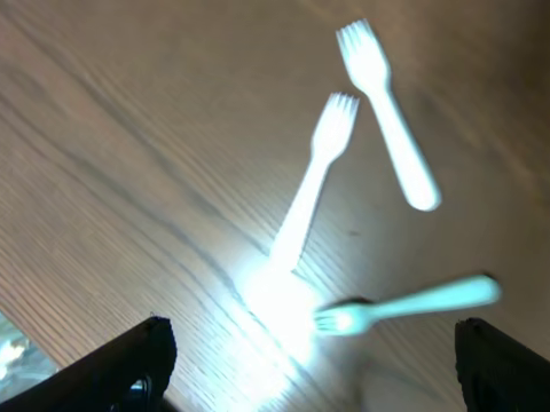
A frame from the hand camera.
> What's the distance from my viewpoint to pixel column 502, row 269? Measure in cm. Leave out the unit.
29.3
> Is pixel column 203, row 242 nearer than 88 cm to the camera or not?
Yes
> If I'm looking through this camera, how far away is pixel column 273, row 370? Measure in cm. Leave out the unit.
35.8
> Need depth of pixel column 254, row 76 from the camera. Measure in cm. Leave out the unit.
33.3
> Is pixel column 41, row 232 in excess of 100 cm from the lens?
No
